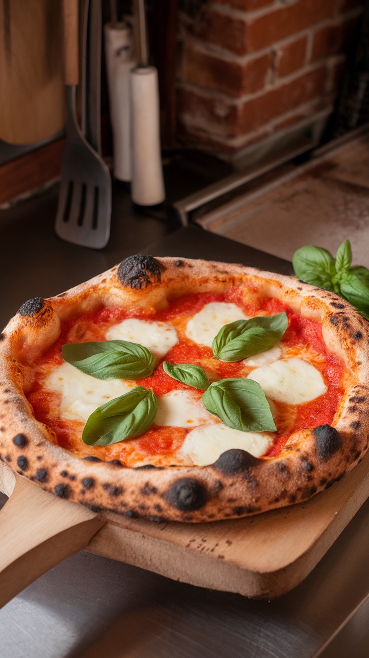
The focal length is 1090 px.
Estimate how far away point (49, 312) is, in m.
0.91
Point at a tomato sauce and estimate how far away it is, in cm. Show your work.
Pixel: (196, 355)
Opposite edges: (28, 394), (339, 360)
Size in the image = sqrt((339 - 28)**2 + (394 - 360)**2) = 313 px
Actual size ~ 25.7 cm
Depth = focal length * actual size / size in the image = 1090 * 25.7 / 313 = 89.5 cm
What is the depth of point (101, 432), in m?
0.82
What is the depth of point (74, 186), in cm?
119.5
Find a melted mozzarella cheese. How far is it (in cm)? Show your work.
Pixel: (219, 443)
Opposite edges: (177, 451), (272, 438)
Size in the image = sqrt((272 - 177)**2 + (451 - 438)**2) = 96 px
Actual size ~ 7.2 cm
Depth = focal length * actual size / size in the image = 1090 * 7.2 / 96 = 81.8 cm
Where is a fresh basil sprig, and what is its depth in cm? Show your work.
Pixel: (111, 359)
Opposite edges: (61, 354), (154, 364)
Size in the image = sqrt((154 - 61)**2 + (364 - 354)**2) = 94 px
Actual size ~ 7.5 cm
Depth = focal length * actual size / size in the image = 1090 * 7.5 / 94 = 87.0 cm
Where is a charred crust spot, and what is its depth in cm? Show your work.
Pixel: (235, 462)
Opposite edges: (212, 464), (257, 459)
Size in the image = sqrt((257 - 212)**2 + (464 - 459)**2) = 45 px
Actual size ~ 3.3 cm
Depth = focal length * actual size / size in the image = 1090 * 3.3 / 45 = 79.9 cm
